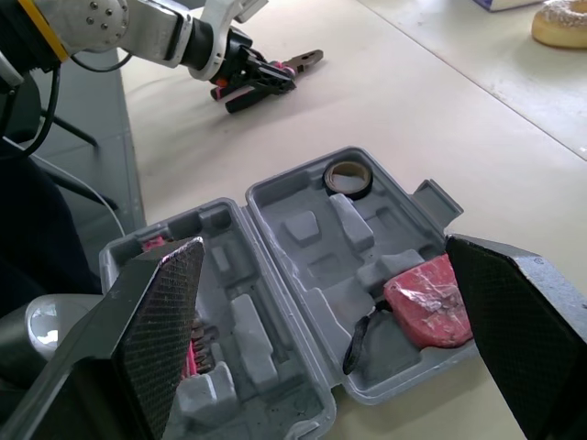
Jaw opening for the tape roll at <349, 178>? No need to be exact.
I'd put it at 4cm.
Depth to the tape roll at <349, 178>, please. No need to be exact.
The depth is 32cm.
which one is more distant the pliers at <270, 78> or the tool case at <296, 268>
The pliers sits farther back.
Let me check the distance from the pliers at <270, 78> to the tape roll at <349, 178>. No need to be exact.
17cm or so.
